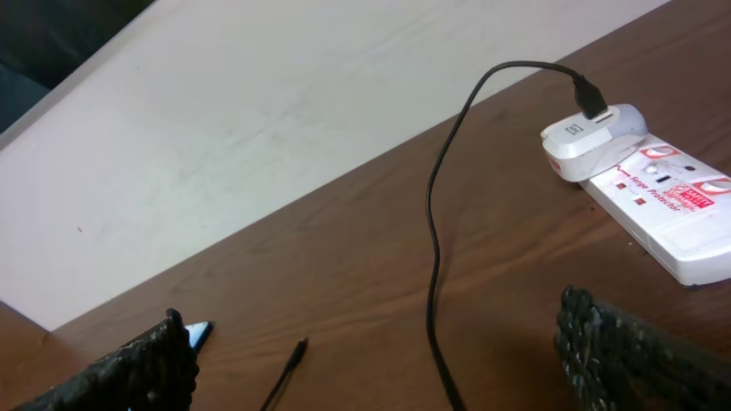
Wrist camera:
Q: So is the white red-marked power strip seen at (660, 192) left of the fingers, or right of them?
A: right
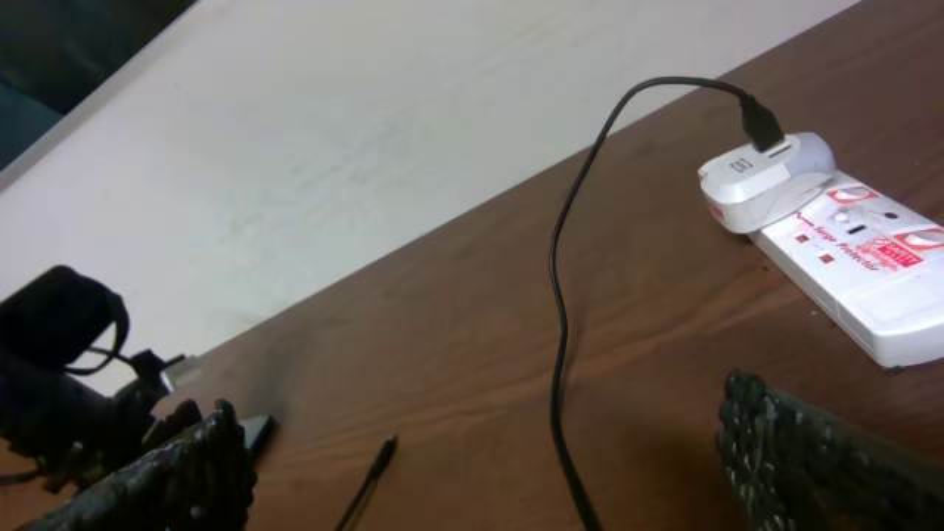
Q: So is the white red-marked power strip left of the fingers, or right of them?
A: right
